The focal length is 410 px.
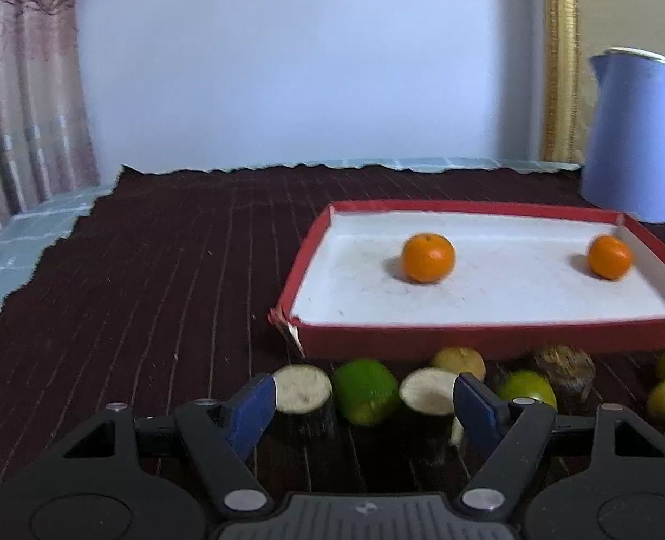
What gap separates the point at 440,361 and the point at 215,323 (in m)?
0.165

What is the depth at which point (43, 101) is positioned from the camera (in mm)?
865

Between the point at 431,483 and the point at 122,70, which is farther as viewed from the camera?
the point at 122,70

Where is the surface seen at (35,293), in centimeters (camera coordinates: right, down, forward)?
(-31.4, 2.1, 34.2)

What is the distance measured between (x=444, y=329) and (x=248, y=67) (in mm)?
899

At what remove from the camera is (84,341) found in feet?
0.889

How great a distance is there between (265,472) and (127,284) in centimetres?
24.9

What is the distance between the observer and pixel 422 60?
822 millimetres

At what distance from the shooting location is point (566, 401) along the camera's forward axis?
18.3 cm

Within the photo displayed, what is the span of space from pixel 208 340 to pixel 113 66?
105.2 cm

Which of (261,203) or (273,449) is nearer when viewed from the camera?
(273,449)

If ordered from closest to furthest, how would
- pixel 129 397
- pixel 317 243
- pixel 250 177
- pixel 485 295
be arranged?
pixel 129 397 < pixel 485 295 < pixel 317 243 < pixel 250 177

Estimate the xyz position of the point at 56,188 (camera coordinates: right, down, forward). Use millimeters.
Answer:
(-818, -244, 975)

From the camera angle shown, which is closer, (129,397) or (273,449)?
(273,449)

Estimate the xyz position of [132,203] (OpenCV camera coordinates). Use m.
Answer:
(-0.315, -0.106, 0.576)

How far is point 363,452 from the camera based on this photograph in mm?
181

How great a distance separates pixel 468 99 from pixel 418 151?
175 mm

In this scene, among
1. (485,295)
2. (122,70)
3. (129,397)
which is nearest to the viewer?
(129,397)

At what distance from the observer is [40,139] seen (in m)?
0.882

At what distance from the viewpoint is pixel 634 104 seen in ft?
1.262

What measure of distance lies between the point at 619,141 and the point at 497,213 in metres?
0.247

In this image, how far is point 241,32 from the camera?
85.0cm

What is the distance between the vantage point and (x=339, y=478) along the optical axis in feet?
0.554
